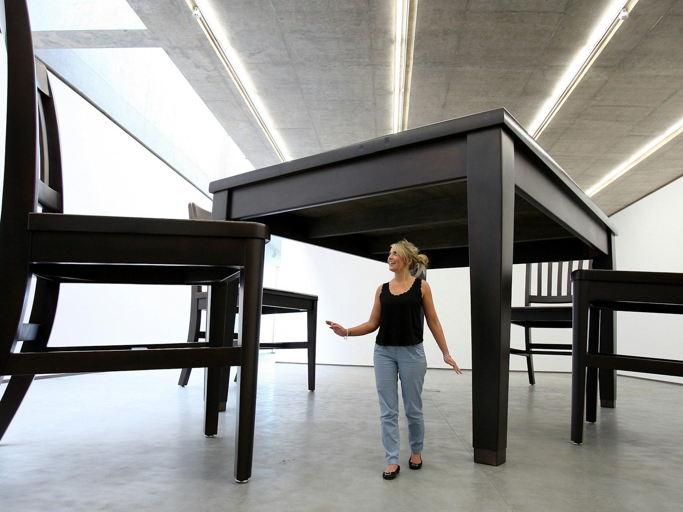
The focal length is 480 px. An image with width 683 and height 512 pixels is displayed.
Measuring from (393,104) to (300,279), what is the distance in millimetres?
2166

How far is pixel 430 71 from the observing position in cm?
441

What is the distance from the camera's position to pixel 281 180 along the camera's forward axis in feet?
4.41

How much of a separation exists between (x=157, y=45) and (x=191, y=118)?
72.6 inches

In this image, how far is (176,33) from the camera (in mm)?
4179

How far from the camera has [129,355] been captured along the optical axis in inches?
32.3

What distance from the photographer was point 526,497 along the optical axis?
765 millimetres

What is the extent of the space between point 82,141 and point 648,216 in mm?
5940

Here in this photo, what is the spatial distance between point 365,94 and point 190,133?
8.13 feet

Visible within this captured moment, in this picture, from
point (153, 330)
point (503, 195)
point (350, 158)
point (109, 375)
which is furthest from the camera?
point (153, 330)

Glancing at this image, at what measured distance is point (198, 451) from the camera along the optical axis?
106 cm

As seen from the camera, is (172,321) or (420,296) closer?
(420,296)

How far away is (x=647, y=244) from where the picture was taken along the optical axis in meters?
5.39

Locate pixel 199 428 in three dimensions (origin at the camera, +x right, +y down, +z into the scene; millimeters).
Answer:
(-392, 480, 1338)

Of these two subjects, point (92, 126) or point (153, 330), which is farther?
point (153, 330)

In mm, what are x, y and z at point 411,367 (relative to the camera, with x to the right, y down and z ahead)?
(154, 244, 1031)

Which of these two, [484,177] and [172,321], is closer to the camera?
[484,177]

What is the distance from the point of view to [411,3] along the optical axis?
11.8ft

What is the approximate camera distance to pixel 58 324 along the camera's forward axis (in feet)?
10.6

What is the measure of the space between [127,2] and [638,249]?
5.84 metres

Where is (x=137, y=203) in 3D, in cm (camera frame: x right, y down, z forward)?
(-188, -48, 453)

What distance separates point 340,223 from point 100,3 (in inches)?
142

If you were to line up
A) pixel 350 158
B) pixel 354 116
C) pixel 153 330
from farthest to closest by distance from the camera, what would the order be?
pixel 354 116 → pixel 153 330 → pixel 350 158
